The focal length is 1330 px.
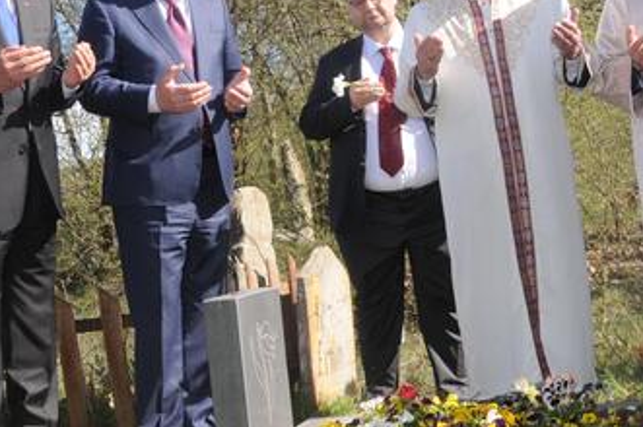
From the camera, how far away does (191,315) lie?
5.70 meters

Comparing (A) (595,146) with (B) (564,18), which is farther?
(A) (595,146)

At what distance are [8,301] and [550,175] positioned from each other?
2.35 metres

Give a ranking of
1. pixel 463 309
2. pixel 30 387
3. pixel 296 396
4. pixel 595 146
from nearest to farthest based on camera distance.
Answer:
pixel 30 387, pixel 463 309, pixel 296 396, pixel 595 146

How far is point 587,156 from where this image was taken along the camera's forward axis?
33.0ft

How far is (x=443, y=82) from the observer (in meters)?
5.94

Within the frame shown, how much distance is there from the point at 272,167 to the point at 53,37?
23.8ft

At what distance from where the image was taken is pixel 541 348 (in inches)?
226

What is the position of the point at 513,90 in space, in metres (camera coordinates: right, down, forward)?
(0.84, -0.54, 5.82)

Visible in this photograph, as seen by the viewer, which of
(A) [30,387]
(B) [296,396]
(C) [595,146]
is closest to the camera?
(A) [30,387]

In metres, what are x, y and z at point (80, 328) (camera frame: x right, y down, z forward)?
(-1.26, 0.60, 6.99)

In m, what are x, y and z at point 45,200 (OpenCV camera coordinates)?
(-1.03, -0.05, 4.94)

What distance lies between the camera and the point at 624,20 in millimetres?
5721

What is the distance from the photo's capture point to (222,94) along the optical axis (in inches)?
224

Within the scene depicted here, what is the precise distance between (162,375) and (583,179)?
5.64 m

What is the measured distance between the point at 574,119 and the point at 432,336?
12.6 feet

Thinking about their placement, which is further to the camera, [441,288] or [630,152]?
[630,152]

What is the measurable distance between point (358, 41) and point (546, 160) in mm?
1441

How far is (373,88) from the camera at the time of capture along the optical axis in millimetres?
5874

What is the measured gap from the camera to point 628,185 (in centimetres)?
1030

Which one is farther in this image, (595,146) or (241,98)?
(595,146)

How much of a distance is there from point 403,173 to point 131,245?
1.50m

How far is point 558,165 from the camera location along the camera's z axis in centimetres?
578
